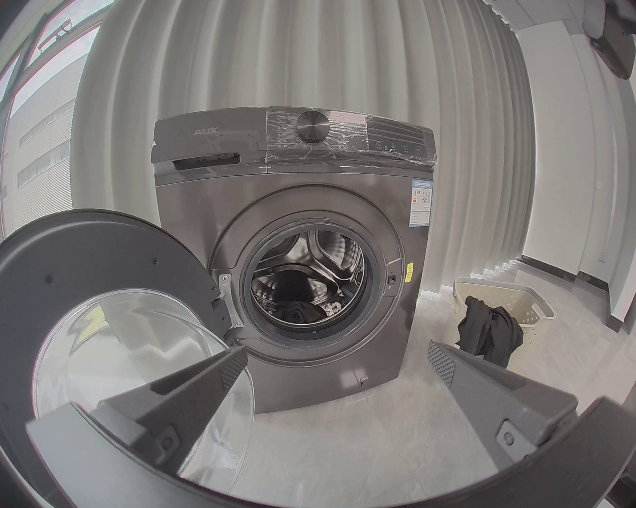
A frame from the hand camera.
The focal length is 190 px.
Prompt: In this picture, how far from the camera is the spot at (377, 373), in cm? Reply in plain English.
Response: The distance between the camera and the spot at (377, 373) comes out to 57.6cm.

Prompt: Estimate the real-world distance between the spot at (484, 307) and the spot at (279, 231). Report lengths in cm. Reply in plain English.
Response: The direct distance between the spot at (484, 307) and the spot at (279, 231) works out to 61.3cm.

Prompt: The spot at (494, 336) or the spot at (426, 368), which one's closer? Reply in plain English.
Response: Weighing the spot at (426, 368) against the spot at (494, 336) for camera distance, the nearer is the spot at (494, 336).

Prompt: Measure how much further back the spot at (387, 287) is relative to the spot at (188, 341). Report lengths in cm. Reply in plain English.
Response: Seen from the camera, the spot at (387, 287) lies further off than the spot at (188, 341) by about 23.6cm.

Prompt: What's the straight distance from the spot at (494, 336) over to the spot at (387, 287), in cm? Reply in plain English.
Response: Measured point to point, the spot at (494, 336) and the spot at (387, 287) are 38.0cm apart.

